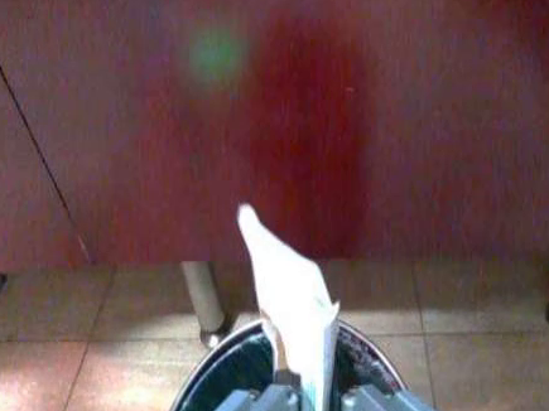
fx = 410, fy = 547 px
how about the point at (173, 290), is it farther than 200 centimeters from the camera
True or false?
False.
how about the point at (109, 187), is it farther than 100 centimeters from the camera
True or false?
False.
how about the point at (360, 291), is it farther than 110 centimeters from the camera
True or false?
False.
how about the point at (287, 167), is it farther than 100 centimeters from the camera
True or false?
False.
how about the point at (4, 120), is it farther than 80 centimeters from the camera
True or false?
False.
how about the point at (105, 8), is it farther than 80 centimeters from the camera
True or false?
False.
